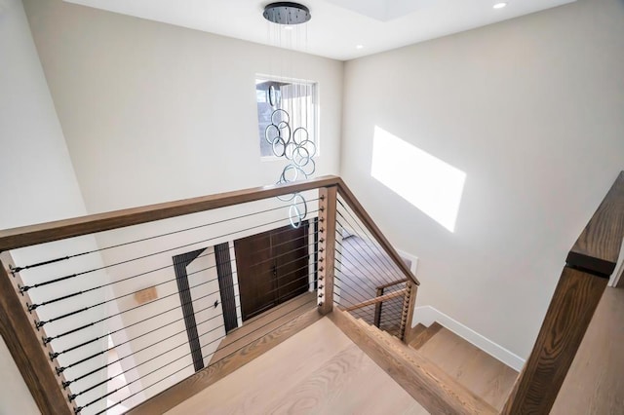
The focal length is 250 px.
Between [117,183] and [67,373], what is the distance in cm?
185

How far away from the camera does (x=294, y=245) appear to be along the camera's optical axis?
534cm

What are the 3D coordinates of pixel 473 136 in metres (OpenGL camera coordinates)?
(2.00, 0.88, -3.14)

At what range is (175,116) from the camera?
297 cm

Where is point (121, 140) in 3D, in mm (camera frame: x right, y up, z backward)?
(-2038, 714, -2703)

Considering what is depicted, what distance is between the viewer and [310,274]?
17.9 feet

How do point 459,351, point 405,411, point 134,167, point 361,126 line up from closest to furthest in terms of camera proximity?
point 405,411 → point 134,167 → point 459,351 → point 361,126

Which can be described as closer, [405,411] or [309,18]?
[405,411]

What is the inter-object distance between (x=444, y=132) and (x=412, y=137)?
45cm

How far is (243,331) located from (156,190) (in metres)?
2.98

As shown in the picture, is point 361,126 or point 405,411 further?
point 361,126

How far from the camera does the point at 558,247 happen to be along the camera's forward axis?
8.89 ft

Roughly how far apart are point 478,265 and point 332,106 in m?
3.38

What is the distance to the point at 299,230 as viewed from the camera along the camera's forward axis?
5.23 m

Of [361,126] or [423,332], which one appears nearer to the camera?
[423,332]

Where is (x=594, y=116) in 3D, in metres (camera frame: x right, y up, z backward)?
(2.62, 0.85, -2.34)

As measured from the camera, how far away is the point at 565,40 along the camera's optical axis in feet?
7.82

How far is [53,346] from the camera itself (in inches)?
60.6

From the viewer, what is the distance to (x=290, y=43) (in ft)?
11.2

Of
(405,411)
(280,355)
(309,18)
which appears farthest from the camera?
(309,18)

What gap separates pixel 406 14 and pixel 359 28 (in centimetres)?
52

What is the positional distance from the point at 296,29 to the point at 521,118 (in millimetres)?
2676

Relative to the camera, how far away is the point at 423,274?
13.1ft
